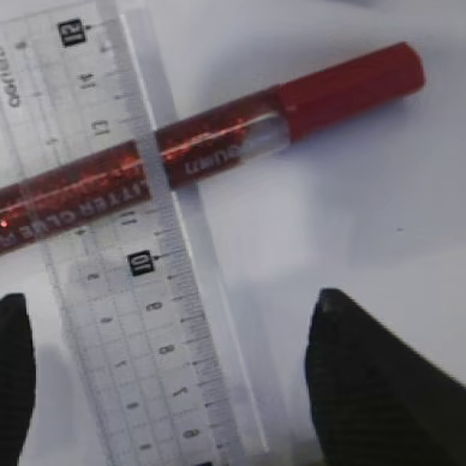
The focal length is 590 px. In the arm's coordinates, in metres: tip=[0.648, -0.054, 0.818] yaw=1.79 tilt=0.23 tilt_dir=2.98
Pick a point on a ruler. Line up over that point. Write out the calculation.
Ruler: pixel (137, 266)
Going straight down, the gripper lands at: (165, 288)
Error right in the picture ~ -0.006 m
Error up in the picture ~ 0.005 m
Picture right, in the arm's axes = (cos(yaw), sin(yaw)) = (cos(1.79), sin(1.79)) = (-0.217, 0.976)
Picture up, in the arm's axes = (-sin(yaw), cos(yaw)) = (-0.976, -0.217)
Move = error right * picture right + error up * picture up = -0.006 * (-0.217, 0.976) + 0.005 * (-0.976, -0.217) = (-0.004, -0.007) m
Goal = tip + move = (0.648, -0.054) + (-0.004, -0.007) = (0.644, -0.061) m
Distance to move = sqrt((-0.004)**2 + (-0.007)**2) = 0.008 m
Lined up before moving (within 0.02 m)? 0.008 < 0.02, so yes
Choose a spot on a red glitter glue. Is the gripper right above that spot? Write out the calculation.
Red glitter glue: pixel (208, 142)
Going straight down, the gripper lands at: (165, 288)
Error right in the picture ~ 0.009 m
Error up in the picture ~ 0.032 m
Picture right, in the arm's axes = (cos(yaw), sin(yaw)) = (cos(1.79), sin(1.79)) = (-0.217, 0.976)
Picture up, in the arm's axes = (-sin(yaw), cos(yaw)) = (-0.976, -0.217)
Move = error right * picture right + error up * picture up = 0.009 * (-0.217, 0.976) + 0.032 * (-0.976, -0.217) = (-0.033, 0.002) m
Goal = tip + move = (0.648, -0.054) + (-0.033, 0.002) = (0.615, -0.052) m
Distance to move = sqrt((-0.033)**2 + 0.002**2) = 0.033 m
Lined up (within 0.02 m)? 0.033 >= 0.02, so no
